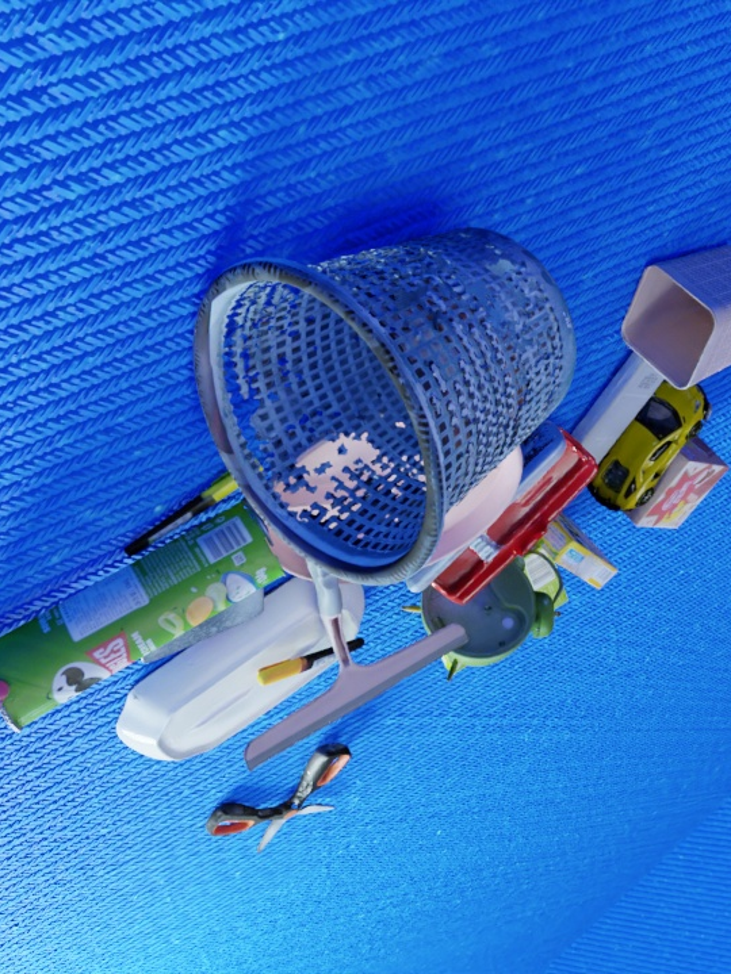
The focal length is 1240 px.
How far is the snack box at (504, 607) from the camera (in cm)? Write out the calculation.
Opposite edges: (426, 628), (561, 576)
True span: about 15.7 cm
Span in the image = sqrt((561 - 426)^2 + (628 - 576)^2) = 145 px
Depth = focal length * true span / span in the image = 1240 * 15.7 / 145 = 134.3 cm
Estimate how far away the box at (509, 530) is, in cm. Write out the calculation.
Opposite edges: (576, 439), (442, 595)
True span: about 19.4 cm
Span in the image = sqrt((576 - 442)^2 + (595 - 439)^2) = 206 px
Depth = focal length * true span / span in the image = 1240 * 19.4 / 206 = 116.8 cm
